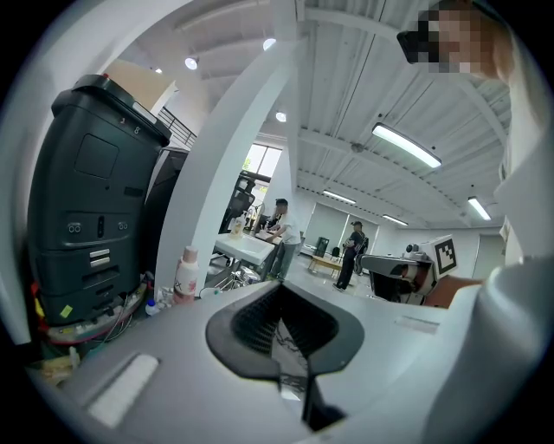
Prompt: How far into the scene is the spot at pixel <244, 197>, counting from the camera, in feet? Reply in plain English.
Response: Maybe 5.0 feet.

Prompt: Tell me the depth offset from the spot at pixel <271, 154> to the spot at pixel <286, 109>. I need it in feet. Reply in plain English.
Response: Estimated -13.4 feet.

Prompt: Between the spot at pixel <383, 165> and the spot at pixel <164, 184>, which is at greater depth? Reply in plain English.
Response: Looks like the spot at pixel <383, 165>.

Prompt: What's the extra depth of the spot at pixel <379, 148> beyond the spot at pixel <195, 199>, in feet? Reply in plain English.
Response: Just about 4.1 feet.

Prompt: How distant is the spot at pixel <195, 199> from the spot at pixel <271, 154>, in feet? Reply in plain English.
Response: ~19.0 feet

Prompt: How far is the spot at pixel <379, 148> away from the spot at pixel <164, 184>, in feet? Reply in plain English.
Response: That's roughly 9.7 feet.

